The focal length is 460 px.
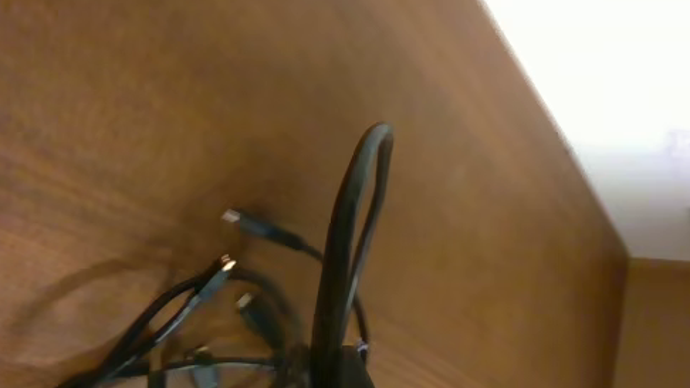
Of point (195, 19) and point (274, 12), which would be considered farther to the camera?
point (274, 12)

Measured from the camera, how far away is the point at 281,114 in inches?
13.13

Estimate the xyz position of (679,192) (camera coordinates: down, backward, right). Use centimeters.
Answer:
(-0.2, -74.9, 53.6)

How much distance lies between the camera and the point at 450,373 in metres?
0.487

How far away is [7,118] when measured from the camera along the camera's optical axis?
8.48 inches

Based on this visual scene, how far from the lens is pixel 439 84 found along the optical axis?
48.0 centimetres

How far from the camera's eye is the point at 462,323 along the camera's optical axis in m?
0.505

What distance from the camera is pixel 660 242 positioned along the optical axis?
0.907 metres

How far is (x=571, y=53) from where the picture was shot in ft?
1.875

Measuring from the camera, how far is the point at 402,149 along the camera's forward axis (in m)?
0.434

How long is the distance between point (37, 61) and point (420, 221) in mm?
335

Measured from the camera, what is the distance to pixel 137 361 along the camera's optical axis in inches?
10.04

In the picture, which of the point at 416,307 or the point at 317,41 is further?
the point at 416,307

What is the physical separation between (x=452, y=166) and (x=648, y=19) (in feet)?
0.851

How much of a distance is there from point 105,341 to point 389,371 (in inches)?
10.05

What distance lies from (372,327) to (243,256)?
149 millimetres

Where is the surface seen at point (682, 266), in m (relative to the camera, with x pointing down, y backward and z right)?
(0.150, -0.959, 0.695)

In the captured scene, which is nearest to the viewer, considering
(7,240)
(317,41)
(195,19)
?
(7,240)

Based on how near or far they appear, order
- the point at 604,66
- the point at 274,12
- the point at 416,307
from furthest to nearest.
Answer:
the point at 604,66 → the point at 416,307 → the point at 274,12

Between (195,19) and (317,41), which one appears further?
(317,41)

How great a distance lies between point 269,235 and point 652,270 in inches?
38.72

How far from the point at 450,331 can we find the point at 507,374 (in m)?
0.156

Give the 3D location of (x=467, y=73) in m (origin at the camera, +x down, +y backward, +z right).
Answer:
(-0.134, -0.520, 0.136)
